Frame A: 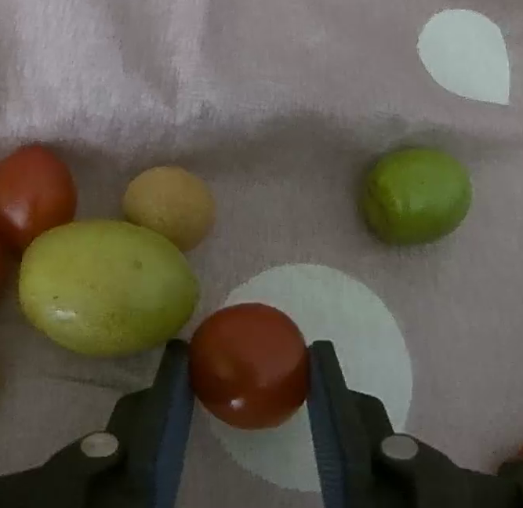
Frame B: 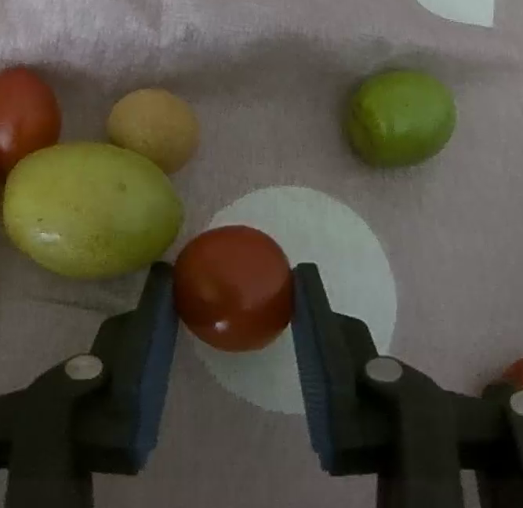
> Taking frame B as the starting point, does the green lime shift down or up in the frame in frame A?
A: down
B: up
A
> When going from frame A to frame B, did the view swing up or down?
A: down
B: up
A
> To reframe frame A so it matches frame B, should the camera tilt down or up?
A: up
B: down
B
